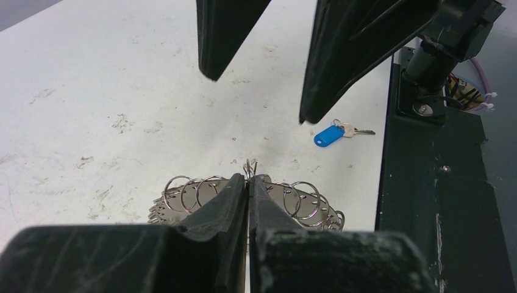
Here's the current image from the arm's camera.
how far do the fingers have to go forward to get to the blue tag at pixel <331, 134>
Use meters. 0.167 m
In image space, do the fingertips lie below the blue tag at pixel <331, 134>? yes
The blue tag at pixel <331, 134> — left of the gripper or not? no
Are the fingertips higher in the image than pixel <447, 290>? yes
